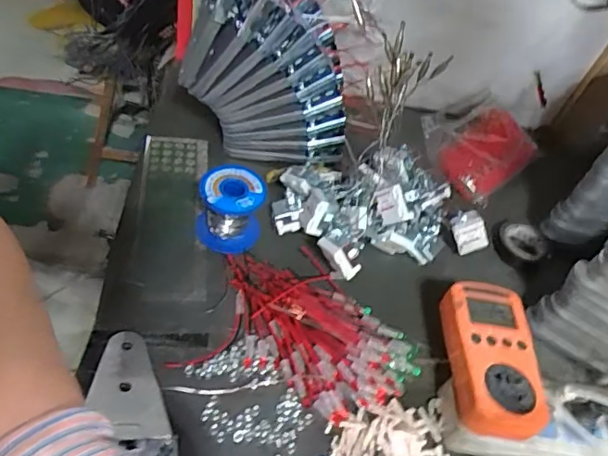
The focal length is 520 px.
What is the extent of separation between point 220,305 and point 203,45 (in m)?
0.25

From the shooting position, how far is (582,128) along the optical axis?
771mm

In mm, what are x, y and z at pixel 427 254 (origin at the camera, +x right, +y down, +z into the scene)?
(130, 28, 545)

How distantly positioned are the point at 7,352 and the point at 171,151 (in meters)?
0.35

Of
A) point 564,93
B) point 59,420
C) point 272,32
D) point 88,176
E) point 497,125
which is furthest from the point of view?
point 88,176

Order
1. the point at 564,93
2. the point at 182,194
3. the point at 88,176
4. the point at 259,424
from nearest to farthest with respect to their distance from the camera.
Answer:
the point at 259,424
the point at 182,194
the point at 564,93
the point at 88,176

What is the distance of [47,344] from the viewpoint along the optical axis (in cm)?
29.2

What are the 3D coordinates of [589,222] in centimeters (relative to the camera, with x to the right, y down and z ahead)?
(31.4, -0.6, 57.1)

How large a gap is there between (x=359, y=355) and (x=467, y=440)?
112mm

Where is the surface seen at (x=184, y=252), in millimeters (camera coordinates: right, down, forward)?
(-117, 24, 509)

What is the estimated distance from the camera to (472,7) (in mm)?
637

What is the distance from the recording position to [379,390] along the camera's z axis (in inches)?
17.42

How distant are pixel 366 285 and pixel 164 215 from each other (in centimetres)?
22.0

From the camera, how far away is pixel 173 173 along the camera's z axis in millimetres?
564

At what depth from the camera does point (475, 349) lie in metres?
0.42

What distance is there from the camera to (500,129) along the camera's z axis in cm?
66.8

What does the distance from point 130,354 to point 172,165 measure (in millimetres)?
237

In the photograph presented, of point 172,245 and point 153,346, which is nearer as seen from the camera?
point 153,346

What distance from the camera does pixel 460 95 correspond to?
0.74m

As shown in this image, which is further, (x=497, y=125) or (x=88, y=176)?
(x=88, y=176)

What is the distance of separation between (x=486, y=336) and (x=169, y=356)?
264mm

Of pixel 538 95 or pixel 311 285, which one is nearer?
pixel 311 285

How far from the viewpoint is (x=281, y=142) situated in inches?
22.99
